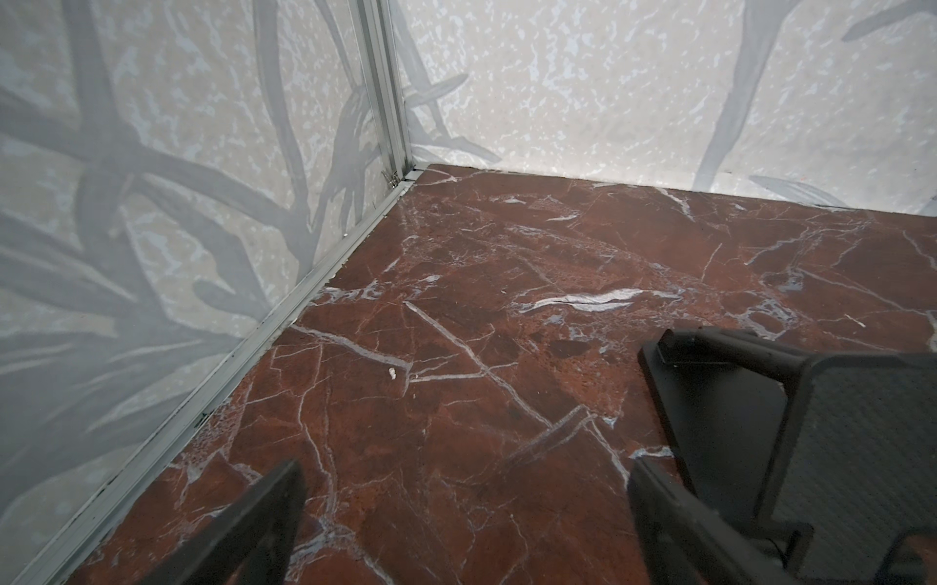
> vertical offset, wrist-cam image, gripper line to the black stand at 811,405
0.9 cm up
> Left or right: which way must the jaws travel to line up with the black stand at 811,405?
Right
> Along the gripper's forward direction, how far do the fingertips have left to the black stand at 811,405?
~1.6 cm
